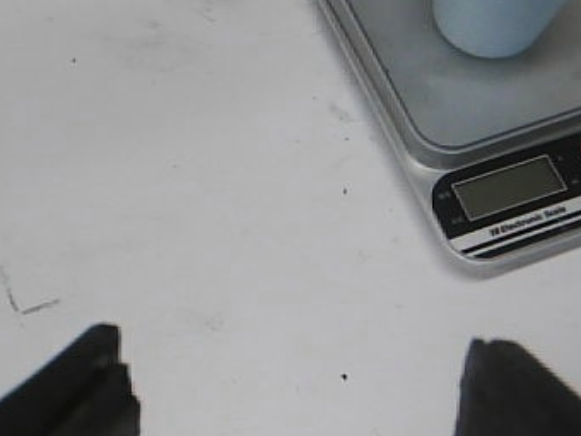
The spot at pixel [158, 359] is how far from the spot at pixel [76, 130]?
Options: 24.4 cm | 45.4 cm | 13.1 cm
13.1 cm
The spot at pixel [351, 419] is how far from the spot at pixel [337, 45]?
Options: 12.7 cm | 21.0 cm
21.0 cm
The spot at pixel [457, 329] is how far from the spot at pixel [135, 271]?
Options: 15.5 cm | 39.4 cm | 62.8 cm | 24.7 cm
15.5 cm
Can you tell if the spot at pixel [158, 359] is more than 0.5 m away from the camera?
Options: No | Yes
No
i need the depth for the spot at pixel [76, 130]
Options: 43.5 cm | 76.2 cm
43.5 cm
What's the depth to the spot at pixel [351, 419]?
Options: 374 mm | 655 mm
374 mm
